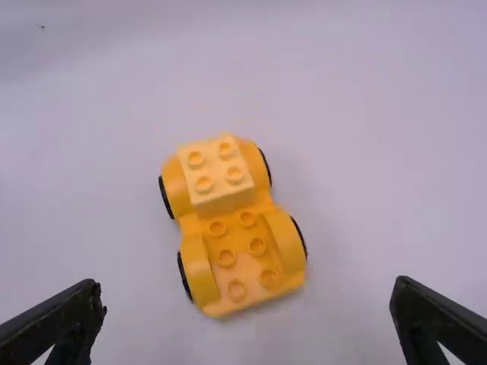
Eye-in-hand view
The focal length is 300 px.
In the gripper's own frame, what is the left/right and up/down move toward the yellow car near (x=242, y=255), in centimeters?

Shift 0.2 centimeters left and 2.1 centimeters down.

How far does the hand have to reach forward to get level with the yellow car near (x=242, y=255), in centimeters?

About 4.6 centimeters.

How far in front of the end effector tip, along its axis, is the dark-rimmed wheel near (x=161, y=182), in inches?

Something like 3.0 inches.

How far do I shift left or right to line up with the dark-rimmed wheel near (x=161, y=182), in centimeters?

My estimate is 4.6 centimeters left.

